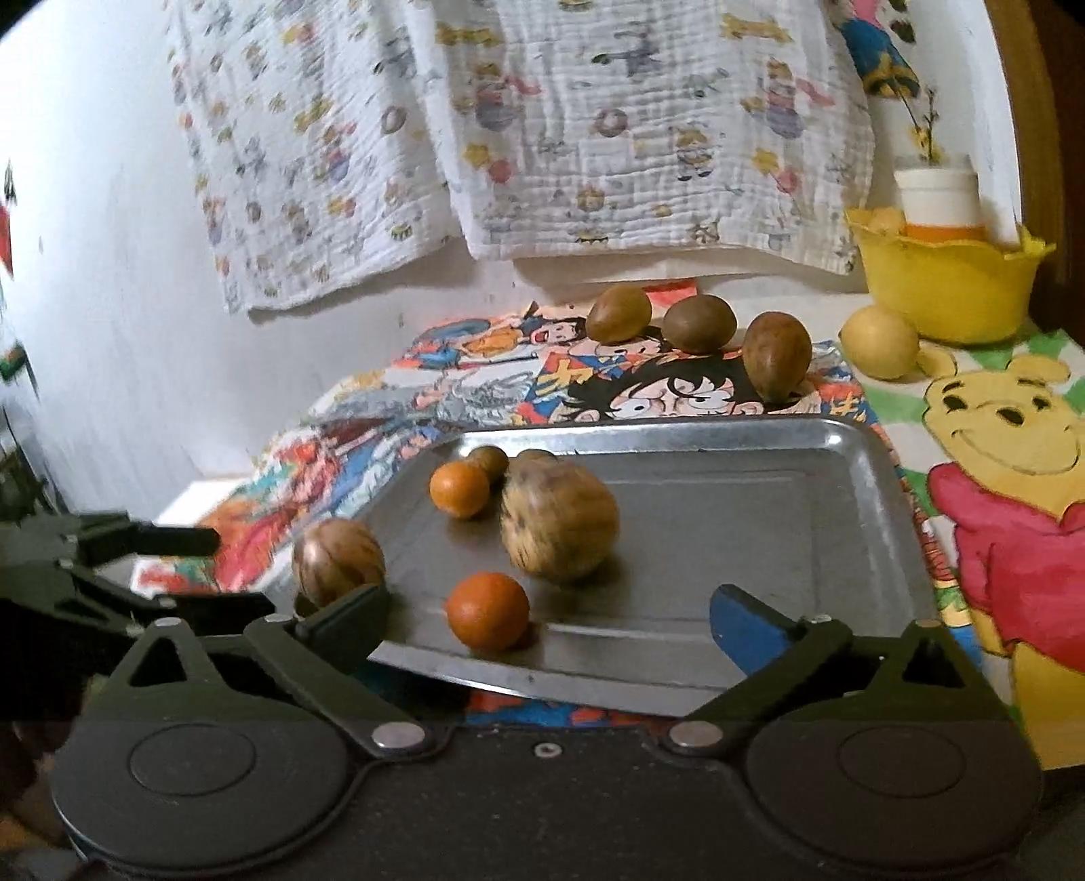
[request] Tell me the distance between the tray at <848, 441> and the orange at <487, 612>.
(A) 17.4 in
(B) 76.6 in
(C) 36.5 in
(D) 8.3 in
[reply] (D) 8.3 in
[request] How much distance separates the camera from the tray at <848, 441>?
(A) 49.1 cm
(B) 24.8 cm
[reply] (B) 24.8 cm
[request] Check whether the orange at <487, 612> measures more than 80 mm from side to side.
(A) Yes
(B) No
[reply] (B) No
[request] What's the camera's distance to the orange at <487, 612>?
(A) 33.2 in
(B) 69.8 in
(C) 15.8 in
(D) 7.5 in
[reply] (D) 7.5 in
